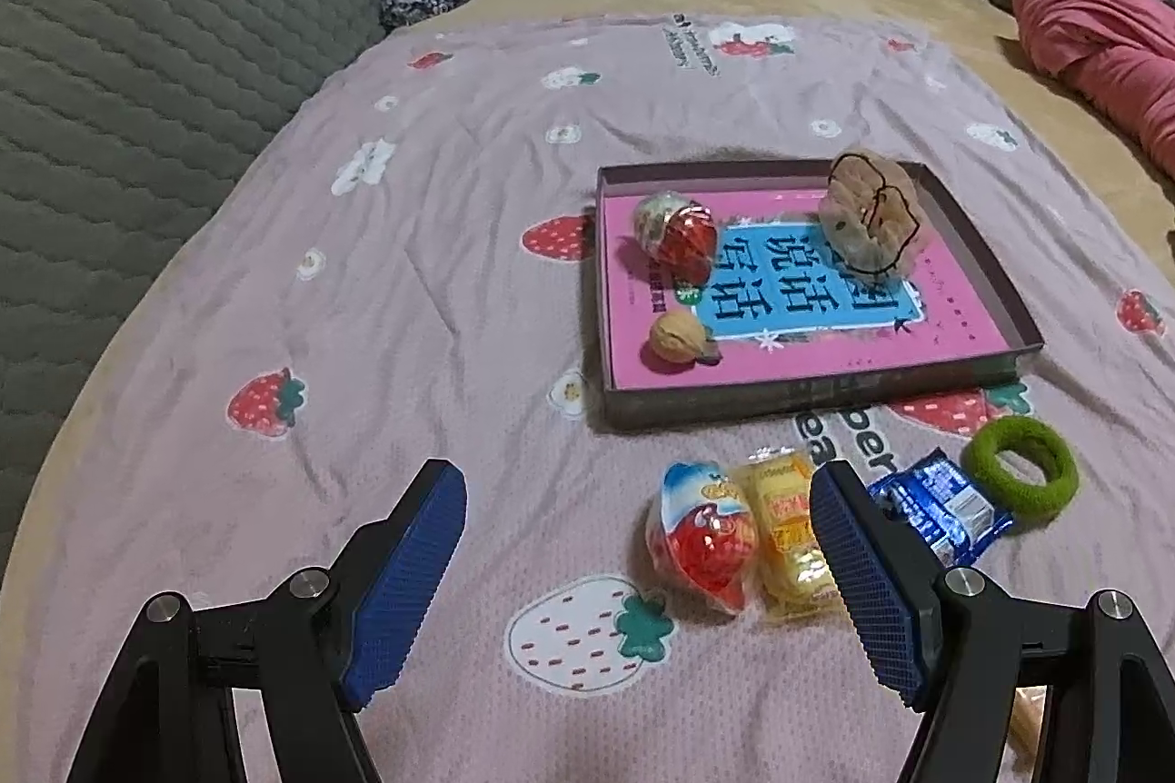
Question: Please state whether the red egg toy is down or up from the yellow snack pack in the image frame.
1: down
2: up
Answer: 2

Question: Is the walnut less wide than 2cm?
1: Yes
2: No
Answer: 2

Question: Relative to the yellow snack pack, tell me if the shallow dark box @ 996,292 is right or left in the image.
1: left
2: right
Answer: 2

